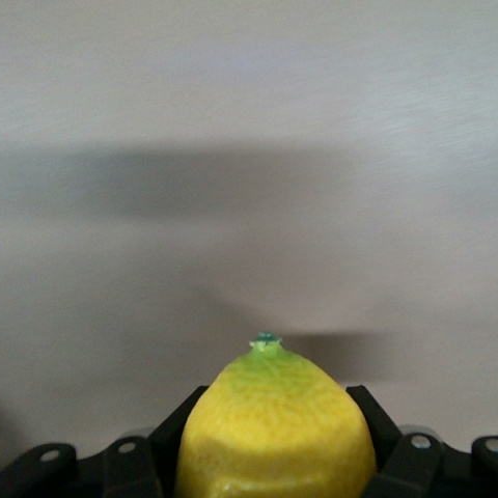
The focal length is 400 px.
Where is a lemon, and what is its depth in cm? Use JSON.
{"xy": [276, 431], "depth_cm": 10.4}
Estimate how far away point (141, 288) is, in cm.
18.9
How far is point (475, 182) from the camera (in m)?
0.177
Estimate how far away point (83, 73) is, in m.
0.166
